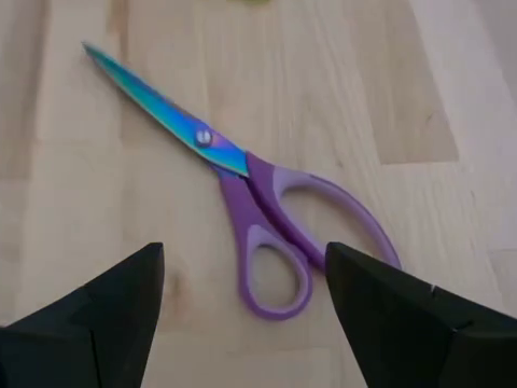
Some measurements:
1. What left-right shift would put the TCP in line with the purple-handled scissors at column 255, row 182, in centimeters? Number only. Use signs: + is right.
1.2
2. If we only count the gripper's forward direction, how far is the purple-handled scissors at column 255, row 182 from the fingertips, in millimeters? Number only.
69
